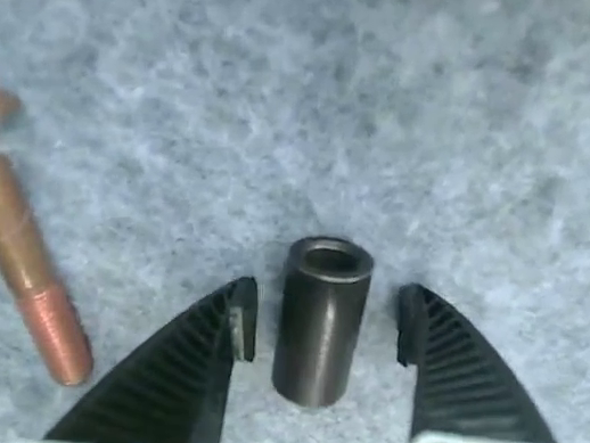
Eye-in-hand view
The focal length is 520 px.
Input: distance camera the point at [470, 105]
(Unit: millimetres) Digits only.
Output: 97
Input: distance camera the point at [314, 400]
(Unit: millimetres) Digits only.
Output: 115
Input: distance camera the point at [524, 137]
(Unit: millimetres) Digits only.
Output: 100
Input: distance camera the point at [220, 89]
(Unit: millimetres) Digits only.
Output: 96
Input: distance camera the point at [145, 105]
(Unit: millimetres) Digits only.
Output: 97
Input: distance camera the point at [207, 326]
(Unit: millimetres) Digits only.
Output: 103
